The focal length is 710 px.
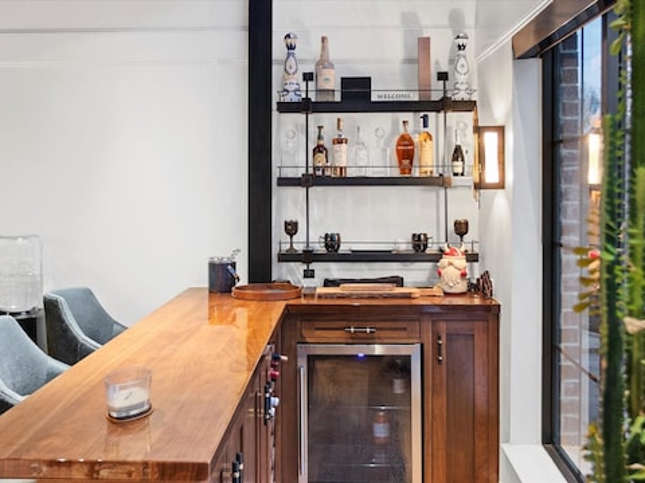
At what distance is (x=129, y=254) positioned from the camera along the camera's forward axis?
4342 mm

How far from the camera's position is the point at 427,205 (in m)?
4.22

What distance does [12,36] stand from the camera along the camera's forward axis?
433cm

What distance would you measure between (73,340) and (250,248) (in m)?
1.13

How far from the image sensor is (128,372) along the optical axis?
1575mm

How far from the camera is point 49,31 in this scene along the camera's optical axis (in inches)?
170

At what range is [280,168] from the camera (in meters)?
4.24

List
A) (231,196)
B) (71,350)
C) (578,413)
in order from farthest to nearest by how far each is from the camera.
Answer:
1. (231,196)
2. (71,350)
3. (578,413)

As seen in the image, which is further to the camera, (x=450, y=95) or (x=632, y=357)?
(x=450, y=95)

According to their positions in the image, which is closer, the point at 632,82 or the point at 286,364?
the point at 632,82

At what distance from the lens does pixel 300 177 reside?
4.11 m

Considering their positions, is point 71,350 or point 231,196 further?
point 231,196

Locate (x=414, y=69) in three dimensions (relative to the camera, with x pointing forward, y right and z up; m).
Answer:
(4.23, 0.55, 1.02)

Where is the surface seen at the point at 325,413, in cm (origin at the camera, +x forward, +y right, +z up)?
(364, 2, -88)

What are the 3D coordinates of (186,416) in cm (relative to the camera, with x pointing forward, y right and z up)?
(157, -30, -39)

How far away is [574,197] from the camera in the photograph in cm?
305

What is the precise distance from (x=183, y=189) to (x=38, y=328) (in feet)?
3.82

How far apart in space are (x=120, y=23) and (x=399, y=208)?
2036mm

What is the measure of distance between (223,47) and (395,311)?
197cm

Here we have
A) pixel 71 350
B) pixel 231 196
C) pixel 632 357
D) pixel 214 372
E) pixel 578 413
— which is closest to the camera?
pixel 632 357

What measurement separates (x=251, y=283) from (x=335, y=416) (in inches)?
38.1

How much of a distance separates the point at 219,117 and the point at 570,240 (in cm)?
221

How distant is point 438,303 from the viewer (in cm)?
352
